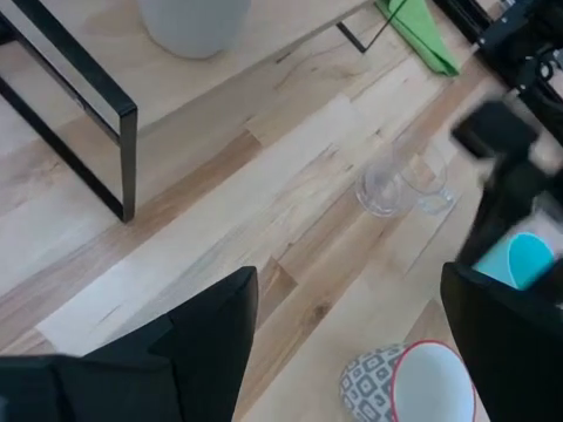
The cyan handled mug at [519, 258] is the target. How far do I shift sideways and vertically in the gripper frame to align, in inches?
It's 9.4 inches to the right and 6.0 inches down in the gripper's frame.
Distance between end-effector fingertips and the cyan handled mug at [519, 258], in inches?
It's 16.8 inches.
